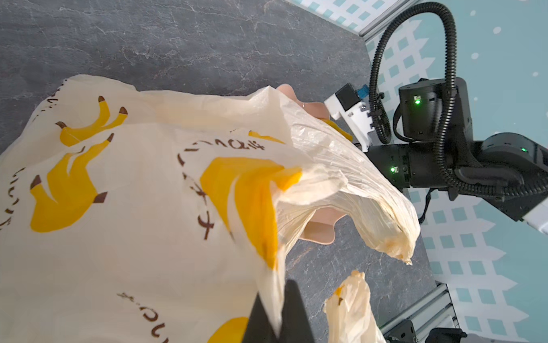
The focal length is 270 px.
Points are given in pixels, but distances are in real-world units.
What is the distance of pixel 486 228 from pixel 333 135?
24.95 inches

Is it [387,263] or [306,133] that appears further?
[387,263]

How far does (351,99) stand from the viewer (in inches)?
14.49

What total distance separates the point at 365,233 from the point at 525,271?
65.1 cm

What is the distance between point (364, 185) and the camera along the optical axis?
17.3cm

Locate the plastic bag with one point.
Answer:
[95, 223]

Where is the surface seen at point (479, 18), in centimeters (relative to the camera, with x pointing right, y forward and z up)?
(51.2, 63.2, 35.6)

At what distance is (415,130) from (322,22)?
525mm

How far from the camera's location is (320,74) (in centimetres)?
64.2

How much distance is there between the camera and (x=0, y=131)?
0.28 m

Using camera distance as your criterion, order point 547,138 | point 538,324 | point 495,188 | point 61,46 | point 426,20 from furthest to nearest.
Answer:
point 426,20 > point 538,324 > point 547,138 > point 61,46 > point 495,188

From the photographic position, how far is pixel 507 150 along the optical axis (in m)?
0.28

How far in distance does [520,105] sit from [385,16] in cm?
43.1

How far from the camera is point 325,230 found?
445 millimetres

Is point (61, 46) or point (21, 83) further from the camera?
point (61, 46)

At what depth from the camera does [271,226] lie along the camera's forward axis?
0.311 feet

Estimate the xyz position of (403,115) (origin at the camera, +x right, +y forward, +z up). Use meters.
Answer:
(0.157, 0.318, 0.064)

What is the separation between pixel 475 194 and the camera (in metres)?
0.29
